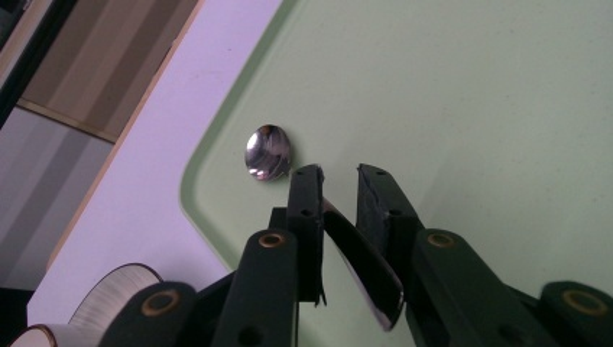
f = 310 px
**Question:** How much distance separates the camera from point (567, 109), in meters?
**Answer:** Point (567, 109) sits about 0.116 m away.

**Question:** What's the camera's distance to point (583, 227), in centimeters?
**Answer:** Looks like 10.2 cm.

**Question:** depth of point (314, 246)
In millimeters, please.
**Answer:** Roughly 79 mm from the viewpoint.

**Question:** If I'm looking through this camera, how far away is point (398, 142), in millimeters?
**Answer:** About 155 mm from the camera.

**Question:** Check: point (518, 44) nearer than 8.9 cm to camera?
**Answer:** no

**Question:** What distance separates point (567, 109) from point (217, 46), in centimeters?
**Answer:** That's roughly 30.3 cm.

